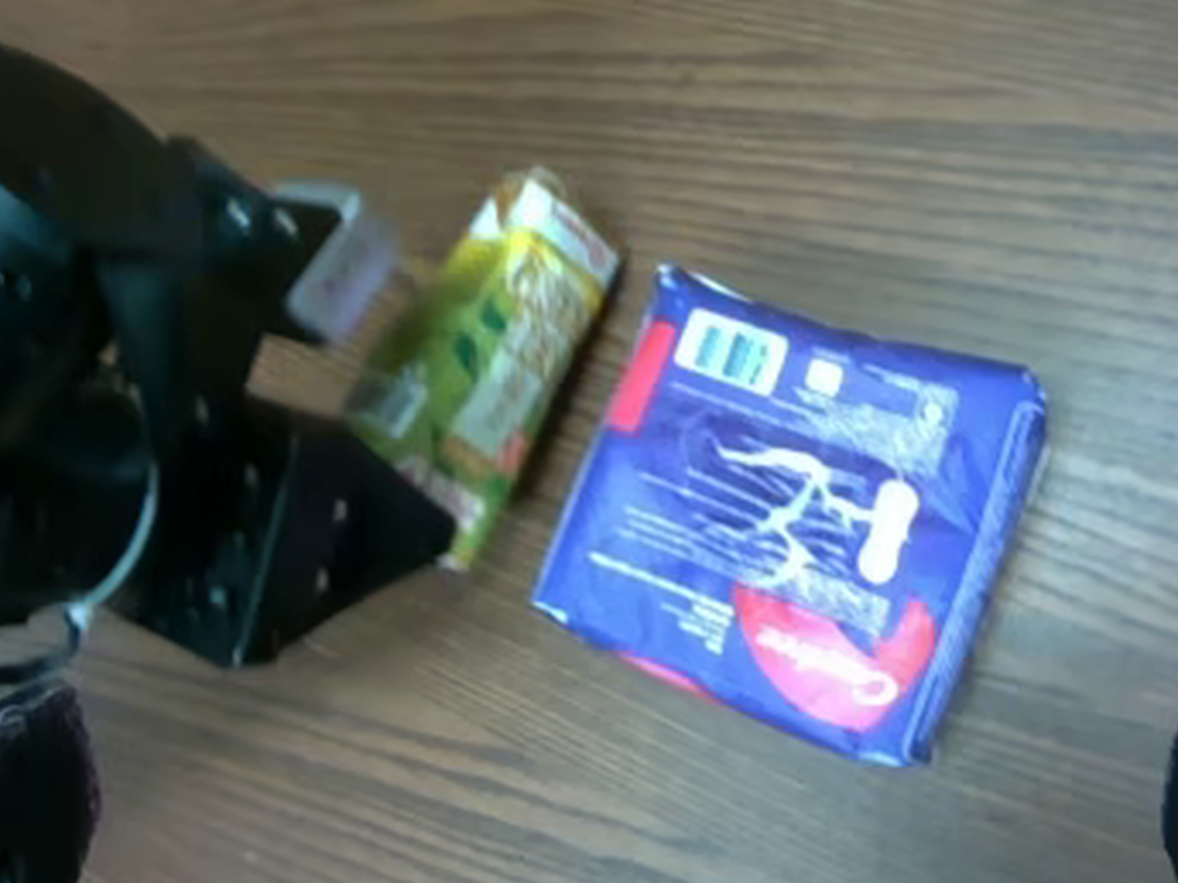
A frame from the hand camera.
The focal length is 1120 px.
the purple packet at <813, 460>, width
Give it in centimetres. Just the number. 12.5
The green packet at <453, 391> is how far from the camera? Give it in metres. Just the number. 0.380
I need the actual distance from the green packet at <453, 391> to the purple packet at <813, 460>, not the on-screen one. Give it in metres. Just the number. 0.126
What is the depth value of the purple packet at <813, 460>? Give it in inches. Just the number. 13.0
